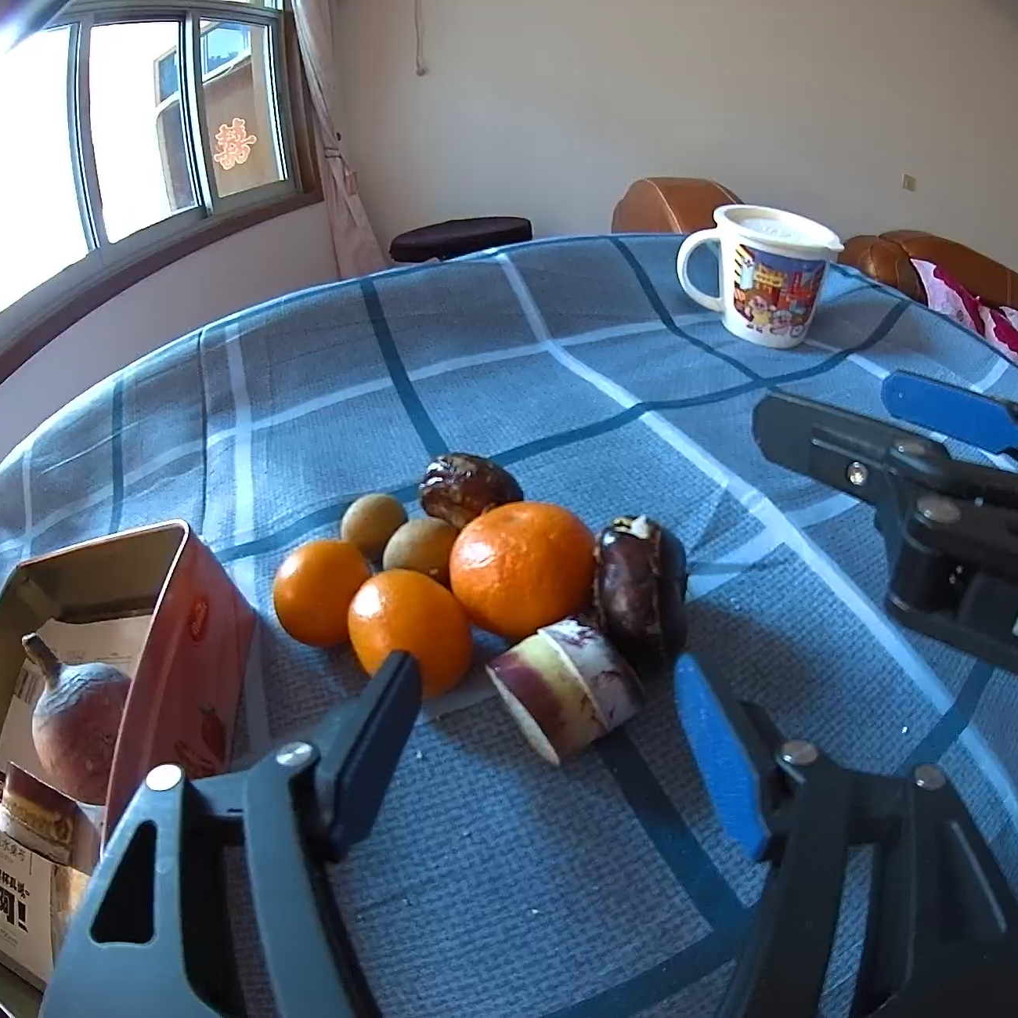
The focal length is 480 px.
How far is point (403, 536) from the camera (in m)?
0.16
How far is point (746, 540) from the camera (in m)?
0.18
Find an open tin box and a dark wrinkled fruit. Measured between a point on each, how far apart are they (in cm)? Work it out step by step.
Open tin box: at (193, 627), depth ≈ 12.1 cm
Dark wrinkled fruit: at (469, 490), depth ≈ 16.2 cm
Offset across the image ≈ 9.7 cm
Depth offset = 16.2 − 12.1 = 4.1 cm
Distance = √(offset across the image² + depth offset²) = √(9.7² + 4.1²) = 10.5 cm
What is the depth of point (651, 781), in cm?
12.0
